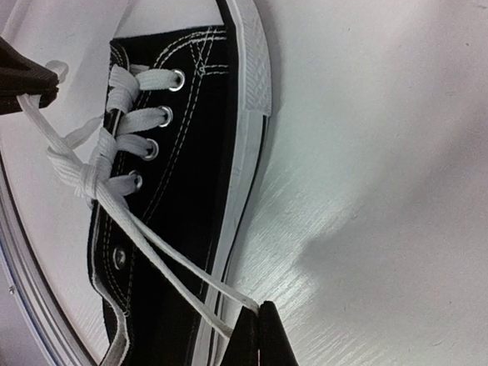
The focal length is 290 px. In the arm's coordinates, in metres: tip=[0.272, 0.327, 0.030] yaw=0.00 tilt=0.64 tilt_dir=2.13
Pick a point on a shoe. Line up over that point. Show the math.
Shoe: pixel (167, 177)
Spot straight below the gripper: (293, 281)
Error right in the image ≈ -0.045 m
Error up in the image ≈ 0.048 m
Image right, in the arm's axes = (cos(yaw), sin(yaw)) = (cos(0.00), sin(0.00)) = (1.000, 0.000)
Image up, in the arm's axes = (-sin(yaw), cos(yaw)) = (0.000, 1.000)
Move = error right * image right + error up * image up = -0.045 * (1.000, 0.000) + 0.048 * (0.000, 1.000) = (-0.045, 0.048) m
Goal = tip + move = (0.272, 0.327) + (-0.045, 0.048) = (0.227, 0.375) m
Distance to move = sqrt((-0.045)^2 + 0.048^2) = 0.066 m
Lined up before the move (within 0.02 m)? 0.066 >= 0.02, so no
